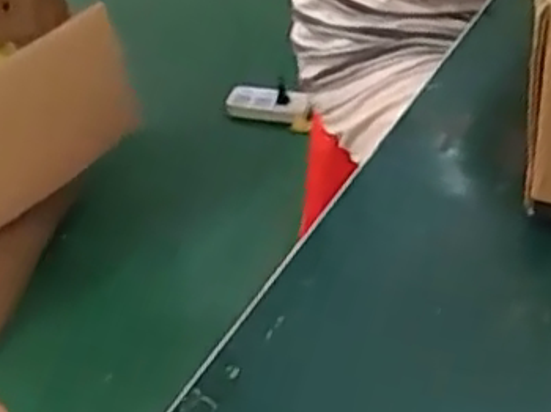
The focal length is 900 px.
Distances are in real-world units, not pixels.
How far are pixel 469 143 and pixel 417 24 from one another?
0.37 metres

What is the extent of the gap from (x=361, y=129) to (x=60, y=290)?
76.9cm

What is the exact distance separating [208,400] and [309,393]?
0.142 feet

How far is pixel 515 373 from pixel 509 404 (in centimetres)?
1.7

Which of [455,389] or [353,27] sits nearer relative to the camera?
[455,389]

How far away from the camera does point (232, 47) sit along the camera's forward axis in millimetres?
2199

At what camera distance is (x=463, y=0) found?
32.40 inches

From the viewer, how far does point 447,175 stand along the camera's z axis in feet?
1.63

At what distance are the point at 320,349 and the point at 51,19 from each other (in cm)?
114.5

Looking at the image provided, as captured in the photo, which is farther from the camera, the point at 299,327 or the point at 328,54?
the point at 328,54

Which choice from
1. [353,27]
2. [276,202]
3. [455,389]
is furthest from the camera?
[276,202]

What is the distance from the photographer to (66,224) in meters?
1.54

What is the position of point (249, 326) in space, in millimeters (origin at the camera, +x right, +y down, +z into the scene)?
(-12, 55, 412)

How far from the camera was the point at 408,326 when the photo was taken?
41.2 centimetres

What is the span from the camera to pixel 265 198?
1641mm

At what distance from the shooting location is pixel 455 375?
1.272ft

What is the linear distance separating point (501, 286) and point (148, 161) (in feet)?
4.16

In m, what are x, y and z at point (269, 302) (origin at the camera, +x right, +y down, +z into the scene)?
(-0.002, 0.045, 0.422)

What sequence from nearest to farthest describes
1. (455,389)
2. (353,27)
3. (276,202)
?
(455,389) → (353,27) → (276,202)

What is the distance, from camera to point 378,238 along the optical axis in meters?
0.46

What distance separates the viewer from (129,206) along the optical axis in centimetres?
158.5

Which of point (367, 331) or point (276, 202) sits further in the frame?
point (276, 202)

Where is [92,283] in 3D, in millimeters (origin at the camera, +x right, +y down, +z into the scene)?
(-299, 130, 1521)
